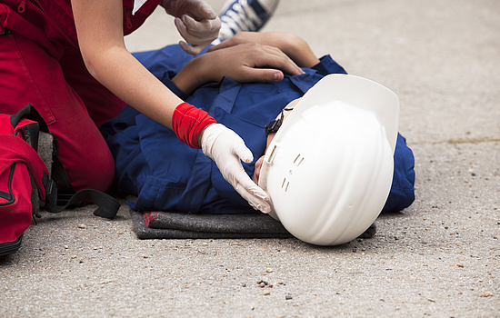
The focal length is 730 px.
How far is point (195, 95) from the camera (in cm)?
143.9
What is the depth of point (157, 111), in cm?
121.3
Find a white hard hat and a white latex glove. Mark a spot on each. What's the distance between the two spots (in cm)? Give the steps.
White hard hat: pixel (334, 160), depth ≈ 110.8 cm
White latex glove: pixel (232, 164), depth ≈ 118.6 cm
Difference across the image ≈ 15.7 cm
Depth difference = 118.6 − 110.8 = 7.8 cm
Straight-line distance = √(difference across the image² + depth difference²) = √(15.7² + 7.8²) = 17.5 cm
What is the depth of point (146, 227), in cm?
128.8
